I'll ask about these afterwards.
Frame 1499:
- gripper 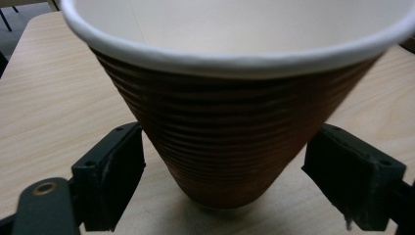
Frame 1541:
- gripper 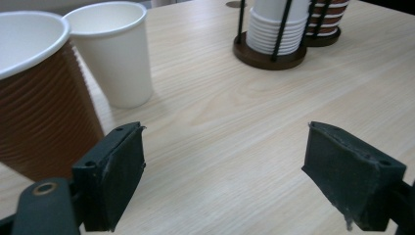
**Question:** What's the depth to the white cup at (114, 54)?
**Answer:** Approx. 183 mm.

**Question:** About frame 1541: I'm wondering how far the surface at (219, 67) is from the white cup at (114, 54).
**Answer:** Approx. 146 mm.

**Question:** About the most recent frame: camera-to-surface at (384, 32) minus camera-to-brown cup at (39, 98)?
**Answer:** Approx. 256 mm.

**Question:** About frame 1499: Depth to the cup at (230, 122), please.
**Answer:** Approx. 50 mm.

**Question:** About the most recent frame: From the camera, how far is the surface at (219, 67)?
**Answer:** Approx. 291 mm.

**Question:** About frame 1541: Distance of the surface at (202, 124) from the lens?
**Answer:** Approx. 217 mm.

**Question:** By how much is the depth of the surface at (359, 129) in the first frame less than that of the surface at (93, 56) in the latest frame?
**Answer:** 27 mm.

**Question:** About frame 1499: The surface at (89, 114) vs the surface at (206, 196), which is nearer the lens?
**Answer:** The surface at (206, 196).

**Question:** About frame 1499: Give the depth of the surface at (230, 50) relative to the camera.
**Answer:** Approx. 114 mm.

